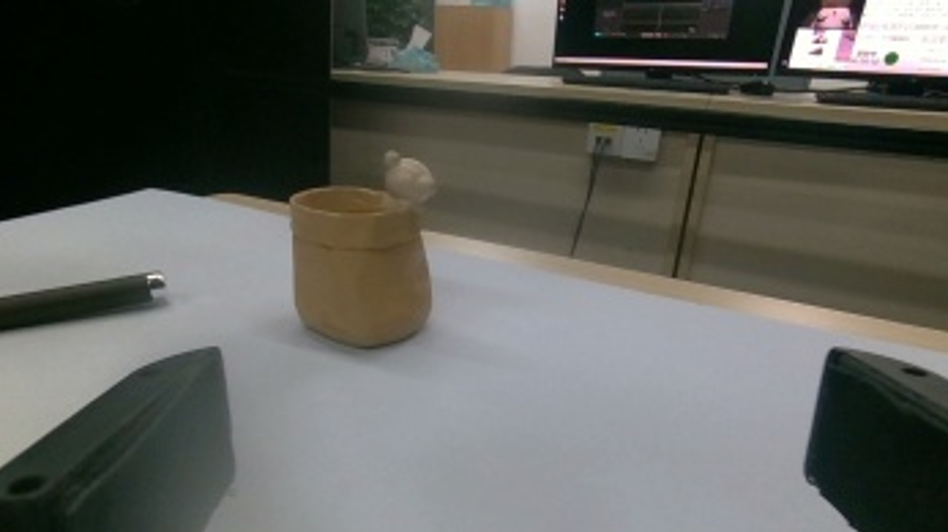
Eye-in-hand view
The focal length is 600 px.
Side to side, the width of the cup near (356, 246) is about 8 centimeters.
In camera coordinates, the cup near (356, 246) has a depth of 32 centimeters.
